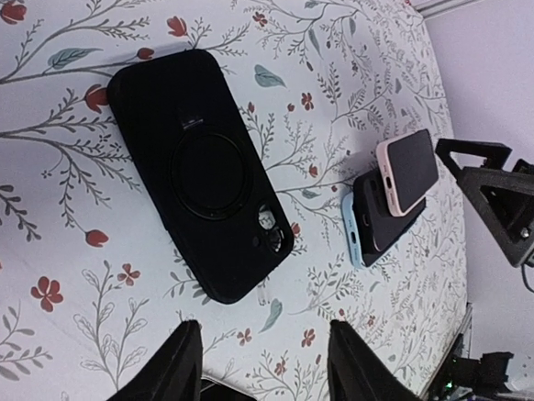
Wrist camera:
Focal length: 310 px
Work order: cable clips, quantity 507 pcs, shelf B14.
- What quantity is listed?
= 507 pcs
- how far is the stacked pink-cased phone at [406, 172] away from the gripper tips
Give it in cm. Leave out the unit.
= 25.6
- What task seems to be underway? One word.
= Stacking
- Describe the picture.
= A black phone case with a ring on its back lies on a floral-patterned surface near a stack of phone-like items in black, pink and light blue, with dark gripper parts at the edges.
